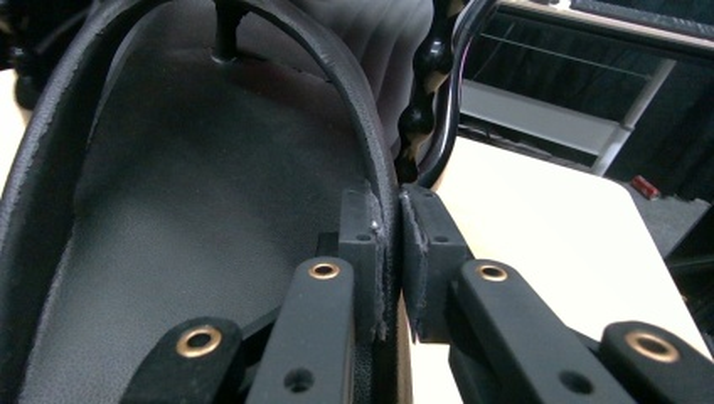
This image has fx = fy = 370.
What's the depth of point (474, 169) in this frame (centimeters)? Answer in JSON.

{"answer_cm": 44.3}

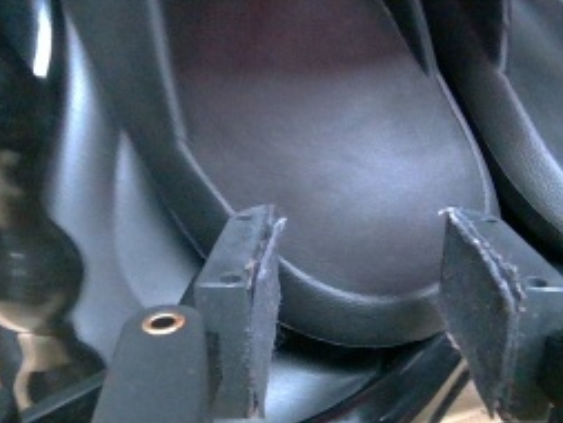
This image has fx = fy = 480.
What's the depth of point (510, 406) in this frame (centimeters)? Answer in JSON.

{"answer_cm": 7.1}

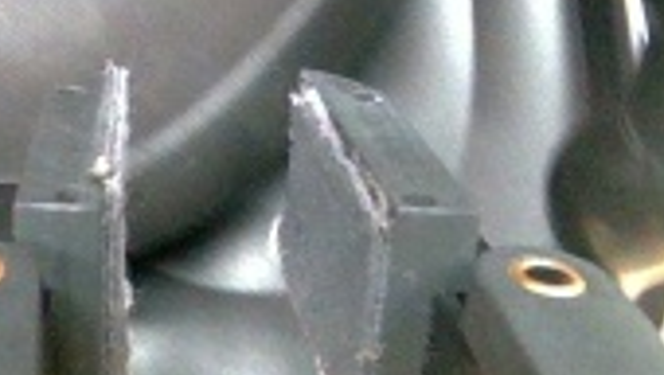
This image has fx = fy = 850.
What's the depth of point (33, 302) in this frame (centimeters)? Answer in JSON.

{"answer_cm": 6.5}

